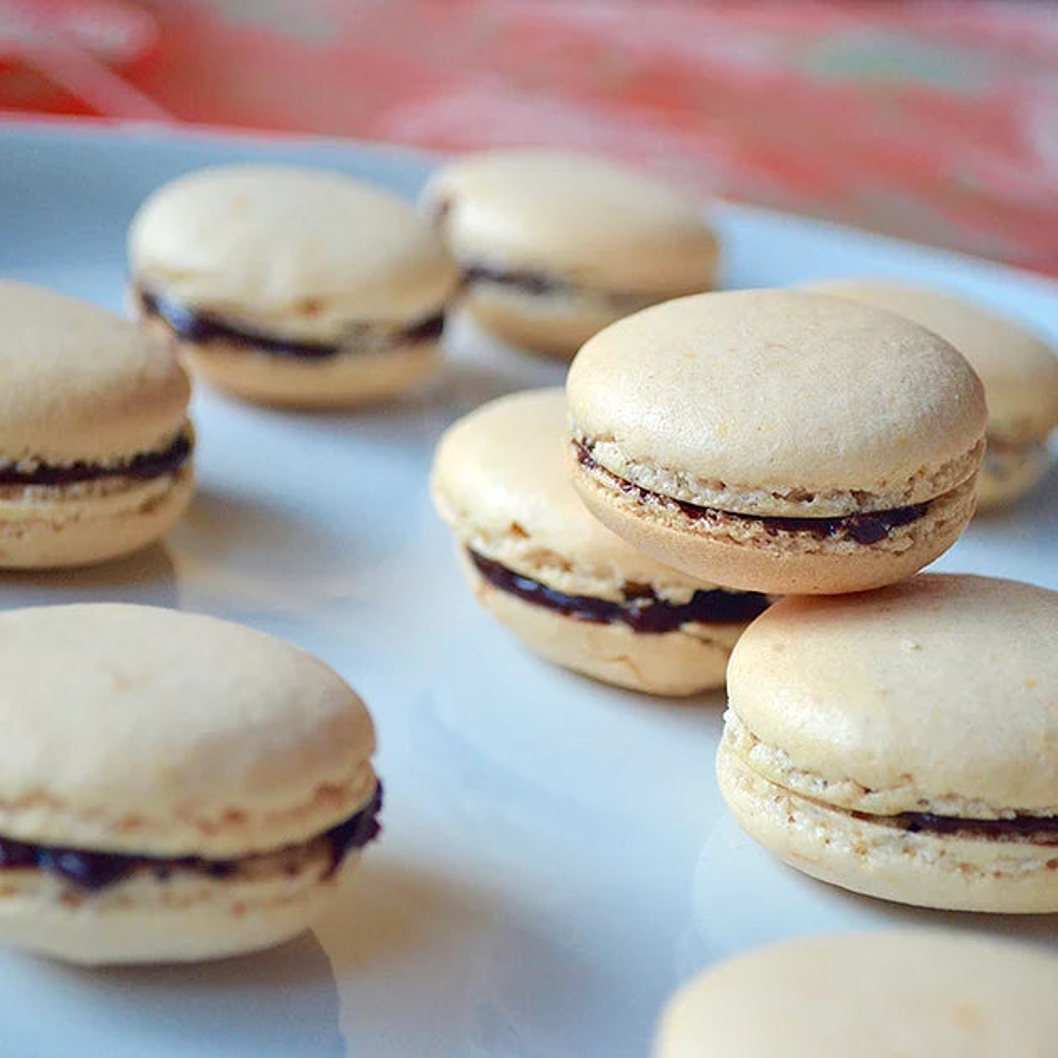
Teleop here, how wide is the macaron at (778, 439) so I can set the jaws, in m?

0.044 m.

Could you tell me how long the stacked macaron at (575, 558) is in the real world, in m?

0.043 m.

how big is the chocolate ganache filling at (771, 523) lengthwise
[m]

0.036 m.

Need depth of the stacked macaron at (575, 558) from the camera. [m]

0.288 m.

